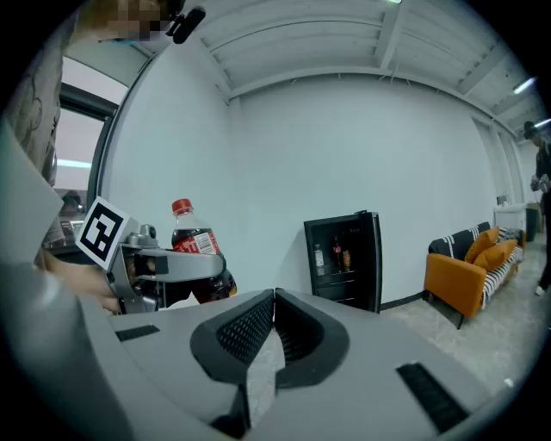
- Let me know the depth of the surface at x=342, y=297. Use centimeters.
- 89.7 centimeters
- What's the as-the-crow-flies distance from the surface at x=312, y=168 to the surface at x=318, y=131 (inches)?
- 16.1 inches
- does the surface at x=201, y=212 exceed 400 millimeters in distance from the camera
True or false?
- true
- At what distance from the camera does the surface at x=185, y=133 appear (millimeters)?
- 718 millimeters
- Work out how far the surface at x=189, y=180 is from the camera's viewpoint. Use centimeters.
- 75.2 centimeters
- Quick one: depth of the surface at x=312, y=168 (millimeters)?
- 1133 millimeters
